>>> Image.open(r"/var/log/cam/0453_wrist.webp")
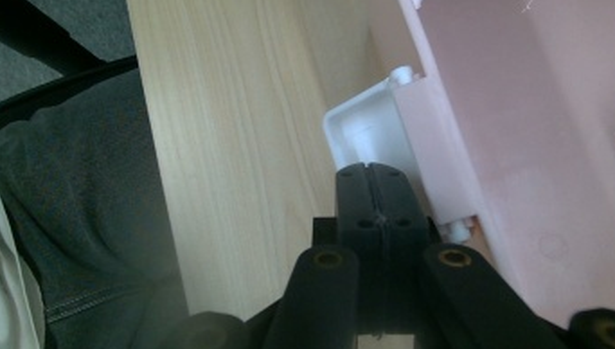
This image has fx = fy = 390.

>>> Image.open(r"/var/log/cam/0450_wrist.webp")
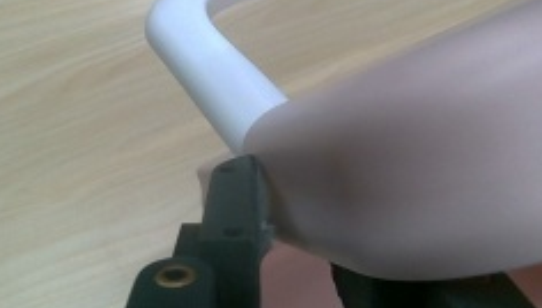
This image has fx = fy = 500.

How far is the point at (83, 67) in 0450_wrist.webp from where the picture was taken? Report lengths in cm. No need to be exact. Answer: About 37 centimetres
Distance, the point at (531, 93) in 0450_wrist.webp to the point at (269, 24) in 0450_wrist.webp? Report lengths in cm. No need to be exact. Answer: About 36 centimetres
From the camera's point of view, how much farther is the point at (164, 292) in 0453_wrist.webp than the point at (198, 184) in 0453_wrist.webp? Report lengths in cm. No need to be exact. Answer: About 12 centimetres
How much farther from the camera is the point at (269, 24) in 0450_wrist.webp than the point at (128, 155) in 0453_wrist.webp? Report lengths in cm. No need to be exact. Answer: 9 centimetres
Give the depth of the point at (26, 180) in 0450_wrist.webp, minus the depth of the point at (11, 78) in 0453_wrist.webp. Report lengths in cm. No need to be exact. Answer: -74 centimetres
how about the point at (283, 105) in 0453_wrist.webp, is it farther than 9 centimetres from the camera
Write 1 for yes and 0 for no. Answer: 1
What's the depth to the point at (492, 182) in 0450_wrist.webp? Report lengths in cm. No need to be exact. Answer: About 6 centimetres
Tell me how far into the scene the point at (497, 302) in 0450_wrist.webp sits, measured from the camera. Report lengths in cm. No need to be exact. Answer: About 7 centimetres
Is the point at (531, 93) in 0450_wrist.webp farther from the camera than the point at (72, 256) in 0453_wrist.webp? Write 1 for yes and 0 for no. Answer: 0
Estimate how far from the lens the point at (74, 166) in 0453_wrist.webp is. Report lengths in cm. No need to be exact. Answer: About 33 centimetres
